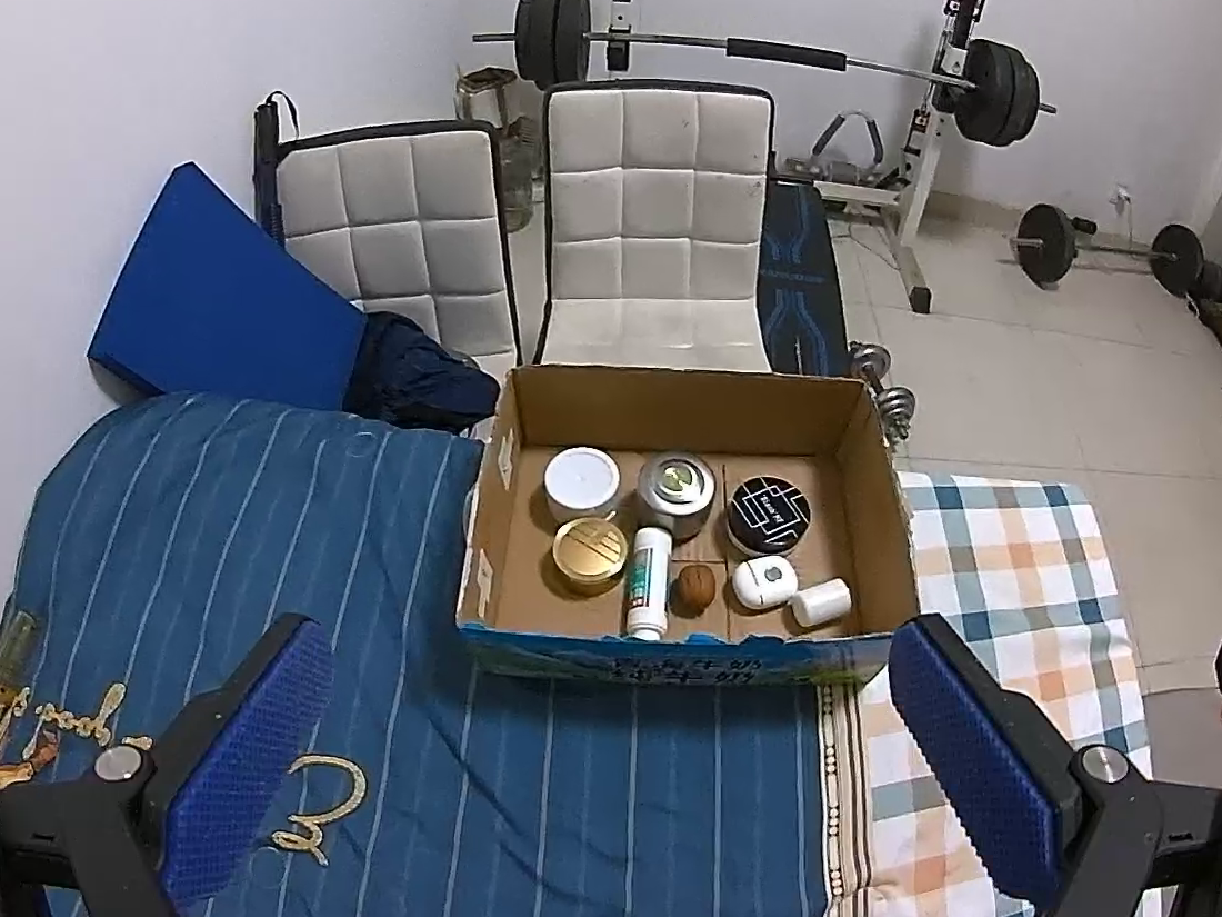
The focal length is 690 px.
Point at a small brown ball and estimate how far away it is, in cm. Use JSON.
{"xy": [694, 589], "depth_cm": 55.8}
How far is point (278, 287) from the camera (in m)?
0.898
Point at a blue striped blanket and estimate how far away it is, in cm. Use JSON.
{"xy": [403, 754], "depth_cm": 48.0}
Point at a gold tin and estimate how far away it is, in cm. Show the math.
Position in the image: (589, 550)
Edge pixels: (551, 555), (627, 555)
Span in the image = 627 - 551 = 76 px
Actual span ~ 6.4 cm
Distance = focal length * actual span / span in the image = 690 * 6.4 / 76 = 58.1 cm
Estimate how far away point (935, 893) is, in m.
0.396
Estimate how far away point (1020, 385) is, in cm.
174.5
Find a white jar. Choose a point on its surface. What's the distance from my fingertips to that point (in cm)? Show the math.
Where the fingertips would meet: pixel (604, 595), depth ~ 13.1 cm
White jar: pixel (581, 478), depth ~ 60.4 cm
Forward = object depth - fingertip depth = 60.4 - 13.1 = 47.3 cm
Right of the fingertips ~ -2.1 cm
Down from the fingertips ~ 1.9 cm
Total distance = sqrt(forward**2 + right**2 + down**2) = sqrt(47.3**2 + (-2.1)**2 + 1.9**2) = 47.4 cm
